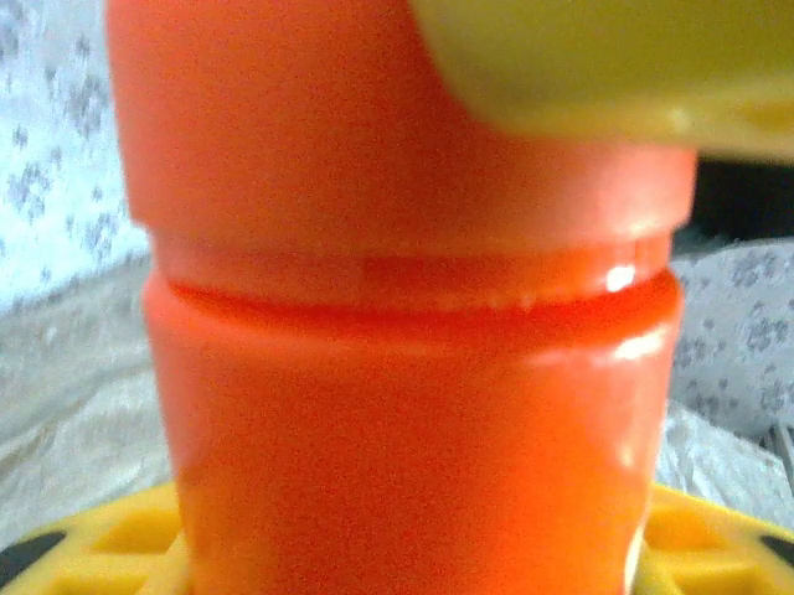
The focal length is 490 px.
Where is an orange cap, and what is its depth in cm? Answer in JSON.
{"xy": [295, 127], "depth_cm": 4.2}
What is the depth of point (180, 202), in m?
0.048
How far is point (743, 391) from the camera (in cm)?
61.2
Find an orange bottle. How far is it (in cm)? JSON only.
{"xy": [414, 309], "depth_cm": 4.7}
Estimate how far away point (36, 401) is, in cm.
36.1
